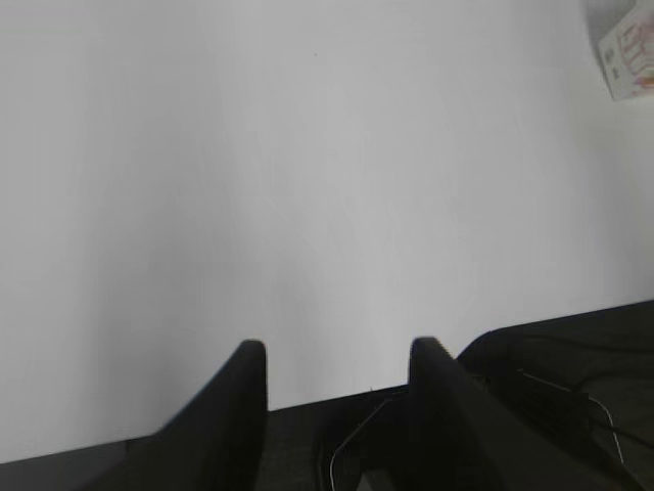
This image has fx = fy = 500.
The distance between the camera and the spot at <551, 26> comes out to 43 cm.
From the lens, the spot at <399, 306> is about 37 cm away.
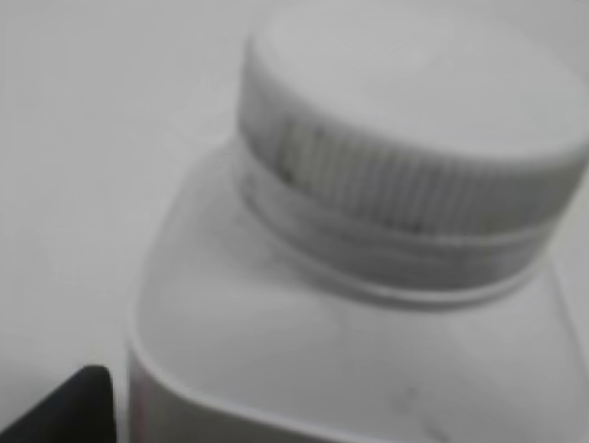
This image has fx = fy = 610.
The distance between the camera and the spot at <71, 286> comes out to 19 cm.
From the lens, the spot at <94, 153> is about 25 cm away.
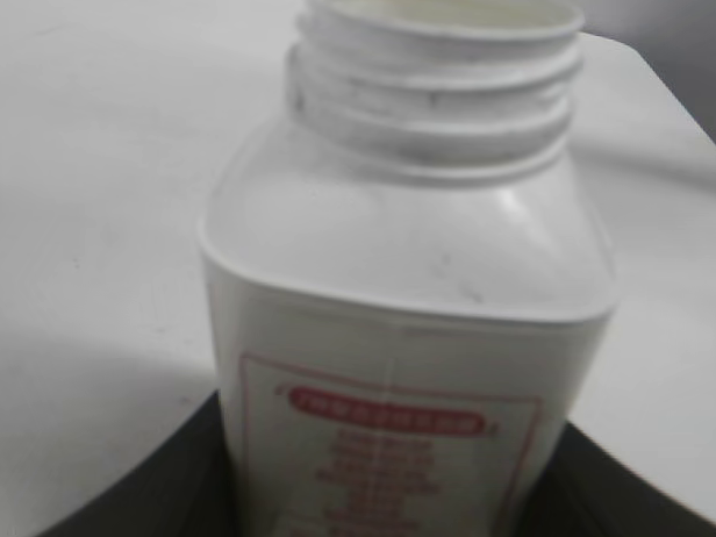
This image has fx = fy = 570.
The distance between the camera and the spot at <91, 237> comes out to 20 cm.
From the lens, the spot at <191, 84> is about 30 cm away.
